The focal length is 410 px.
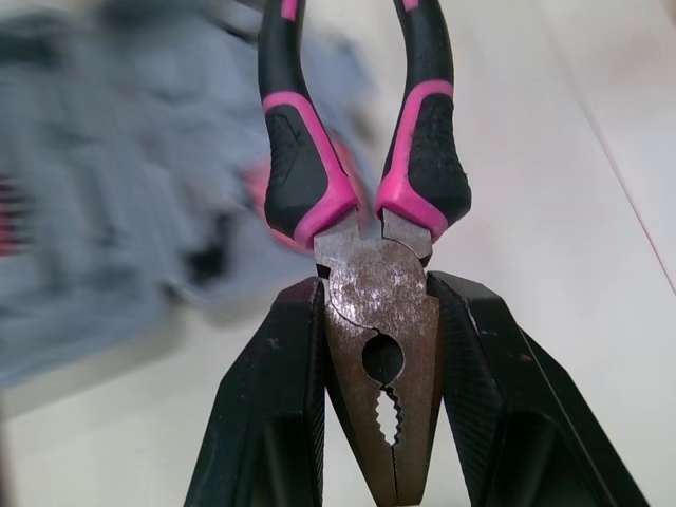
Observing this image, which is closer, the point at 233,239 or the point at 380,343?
the point at 380,343

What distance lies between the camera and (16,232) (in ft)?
0.681

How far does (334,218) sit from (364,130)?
0.173 meters

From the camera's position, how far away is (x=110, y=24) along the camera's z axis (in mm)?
245

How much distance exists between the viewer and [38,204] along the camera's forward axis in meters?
0.211

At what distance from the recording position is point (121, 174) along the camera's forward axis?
0.219 m

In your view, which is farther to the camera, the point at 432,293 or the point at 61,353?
the point at 61,353

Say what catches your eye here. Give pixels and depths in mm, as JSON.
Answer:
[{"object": "pink-and-black pliers", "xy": [380, 349], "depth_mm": 85}]

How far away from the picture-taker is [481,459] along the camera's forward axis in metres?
0.065

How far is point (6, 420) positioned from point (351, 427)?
203 mm

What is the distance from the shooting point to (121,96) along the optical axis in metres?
0.237

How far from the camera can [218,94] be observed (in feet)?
0.801

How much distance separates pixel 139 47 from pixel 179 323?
0.166 meters

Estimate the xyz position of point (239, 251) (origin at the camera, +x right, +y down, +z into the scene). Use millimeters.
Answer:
(-55, -1, 224)

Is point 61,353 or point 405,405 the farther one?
point 61,353

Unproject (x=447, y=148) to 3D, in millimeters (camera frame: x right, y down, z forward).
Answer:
(25, -24, 97)

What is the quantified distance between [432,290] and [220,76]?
214mm

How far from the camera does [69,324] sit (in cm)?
19.9
